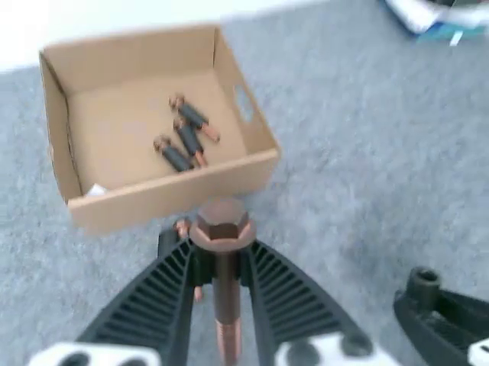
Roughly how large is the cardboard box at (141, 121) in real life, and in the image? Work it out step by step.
Real span: about 20.0 cm
Edges: (49, 146), (249, 92)
Apparent span = sqrt((249 - 49)^2 + (146 - 92)^2) = 207 px
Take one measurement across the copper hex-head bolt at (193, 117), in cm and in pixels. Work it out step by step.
Real span: about 7.5 cm
Edges: (172, 97), (219, 141)
Apparent span = sqrt((219 - 172)^2 + (141 - 97)^2) = 64 px
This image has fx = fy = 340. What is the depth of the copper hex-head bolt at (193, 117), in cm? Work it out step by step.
Depth = focal length * real span / apparent span = 340 * 7.5 / 64 = 39.8 cm
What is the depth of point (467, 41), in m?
0.564
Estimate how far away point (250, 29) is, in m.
0.502
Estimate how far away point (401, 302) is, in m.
0.225
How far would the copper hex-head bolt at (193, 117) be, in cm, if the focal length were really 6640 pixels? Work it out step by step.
Depth = focal length * real span / apparent span = 6640 * 7.5 / 64 = 778.1 cm
